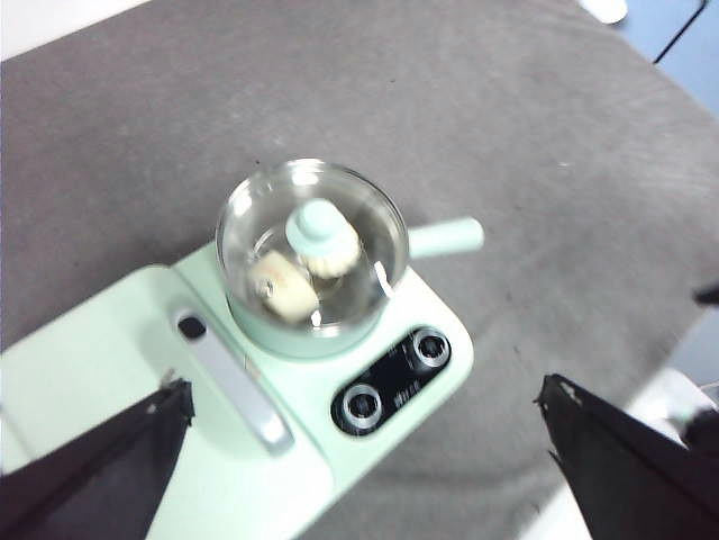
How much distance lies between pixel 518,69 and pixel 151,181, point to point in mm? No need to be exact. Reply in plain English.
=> 533 mm or so.
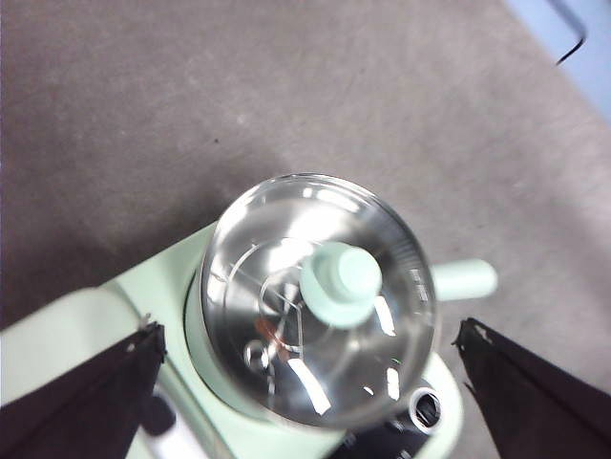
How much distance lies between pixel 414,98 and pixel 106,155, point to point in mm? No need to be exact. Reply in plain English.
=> 381 mm or so.
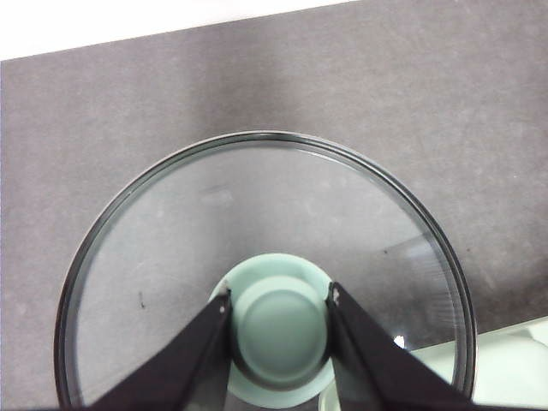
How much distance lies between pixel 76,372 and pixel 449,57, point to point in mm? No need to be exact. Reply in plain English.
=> 458 mm or so.
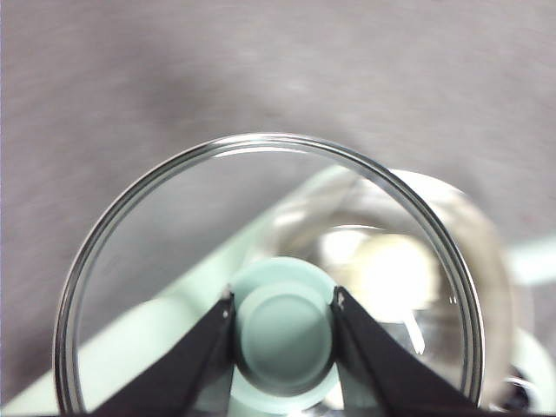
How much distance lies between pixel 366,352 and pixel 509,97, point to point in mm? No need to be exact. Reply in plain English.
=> 425 mm or so.
